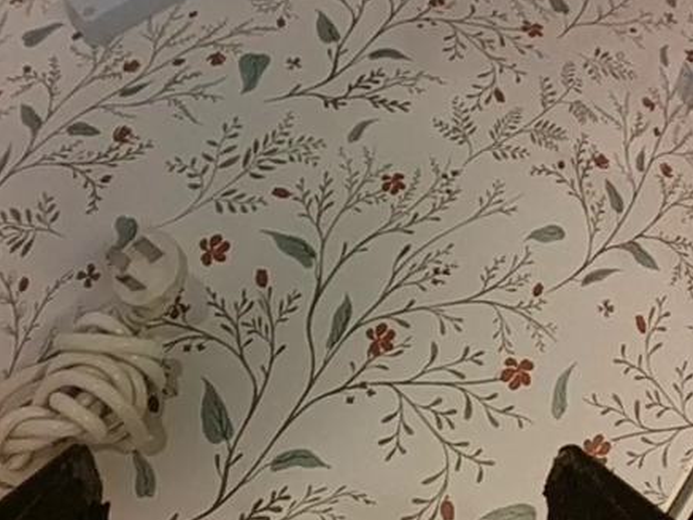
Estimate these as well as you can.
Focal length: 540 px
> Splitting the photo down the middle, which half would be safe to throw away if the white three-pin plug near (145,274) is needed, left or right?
Right.
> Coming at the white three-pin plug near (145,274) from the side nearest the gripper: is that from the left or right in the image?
Right.
